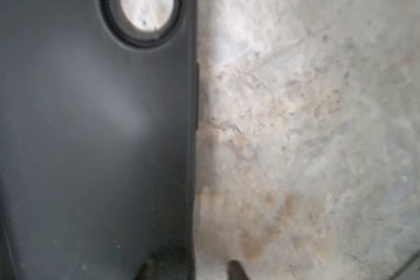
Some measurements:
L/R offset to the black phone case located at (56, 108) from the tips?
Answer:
left by 4.1cm
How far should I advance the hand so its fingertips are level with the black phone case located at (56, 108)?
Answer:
roughly 1.5cm
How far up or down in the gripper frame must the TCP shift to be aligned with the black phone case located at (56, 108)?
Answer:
up by 5.7cm
